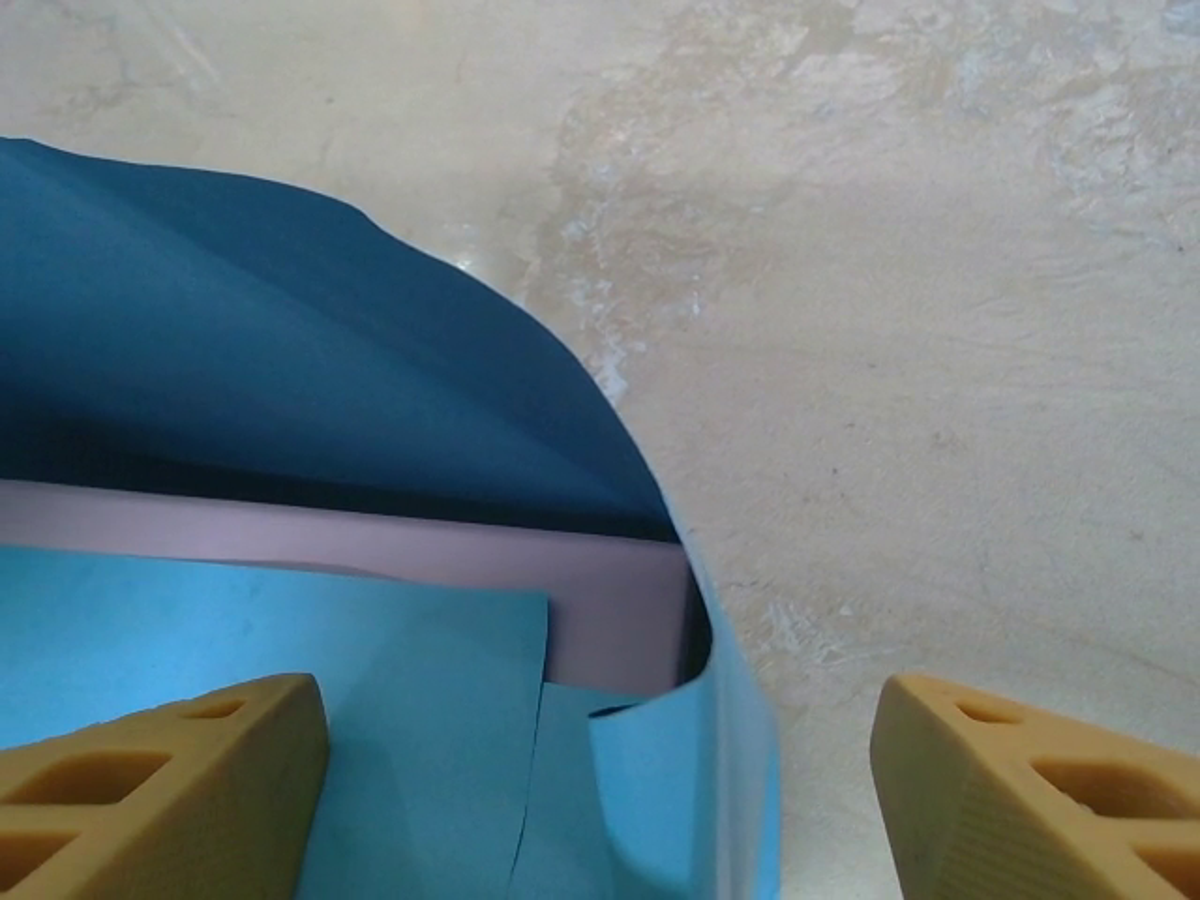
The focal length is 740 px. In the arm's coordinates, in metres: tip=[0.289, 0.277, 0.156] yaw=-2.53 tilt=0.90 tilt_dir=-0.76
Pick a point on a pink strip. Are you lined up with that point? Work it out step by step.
Pink strip: pixel (469, 565)
Going straight down, the gripper lands at: (601, 711)
Error right in the picture ≈ -0.017 m
Error up in the picture ≈ 0.018 m
Picture right, in the arm's axes = (cos(yaw), sin(yaw)) = (cos(-2.53), sin(-2.53)) = (-0.819, -0.574)
Picture up, in the arm's axes = (-sin(yaw), cos(yaw)) = (0.574, -0.819)
Move = error right * picture right + error up * picture up = -0.017 * (-0.819, -0.574) + 0.018 * (0.574, -0.819) = (0.024, -0.005) m
Target = tip + move = (0.289, 0.277) + (0.024, -0.005) = (0.313, 0.272) m
Length of the move = sqrt(0.024^2 + (-0.005)^2) = 0.025 m
Lined up (within 0.02 m)? 0.025 >= 0.02, so no
